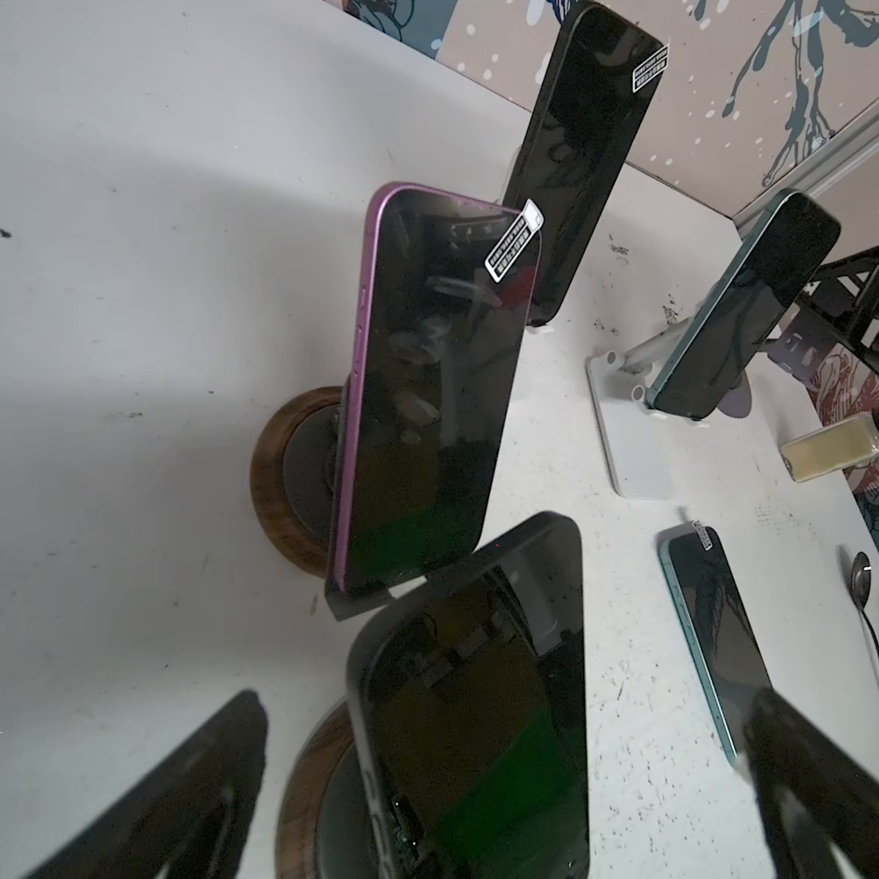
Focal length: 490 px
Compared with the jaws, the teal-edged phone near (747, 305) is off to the right.
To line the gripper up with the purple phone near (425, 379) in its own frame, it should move 2.7 centimeters left and 2.3 centimeters up.
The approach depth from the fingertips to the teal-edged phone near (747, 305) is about 25.3 centimeters.
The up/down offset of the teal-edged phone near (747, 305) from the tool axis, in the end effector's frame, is 1.2 centimeters up.
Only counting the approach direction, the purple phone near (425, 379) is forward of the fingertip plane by 10.4 centimeters.
